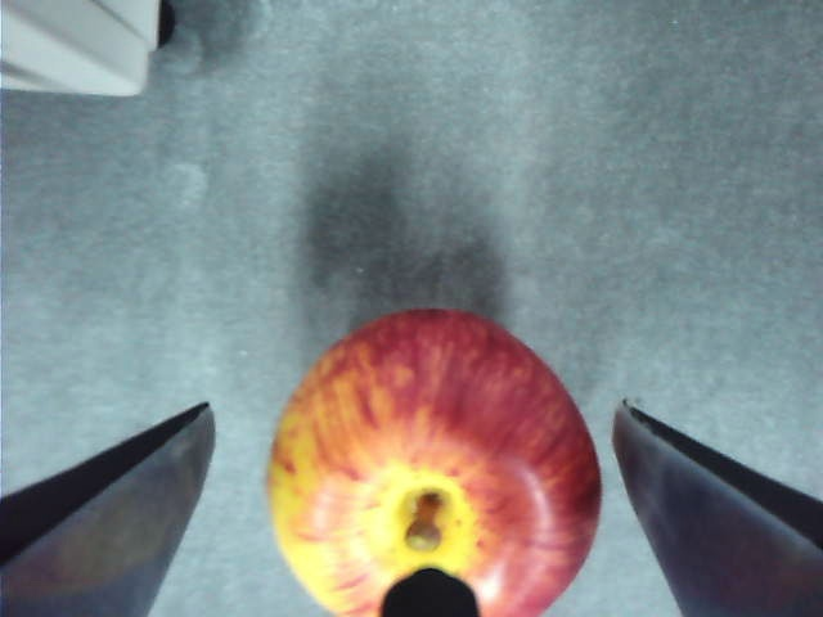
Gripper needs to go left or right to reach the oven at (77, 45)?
Left.

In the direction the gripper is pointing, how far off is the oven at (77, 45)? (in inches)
Approximately 0.7 inches.

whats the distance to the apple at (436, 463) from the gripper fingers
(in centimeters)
Approximately 2.2 centimeters.

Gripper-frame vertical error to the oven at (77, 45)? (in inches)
3.1 inches up.

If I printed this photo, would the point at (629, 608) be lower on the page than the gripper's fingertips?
Yes.

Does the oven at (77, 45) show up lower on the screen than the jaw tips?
No.

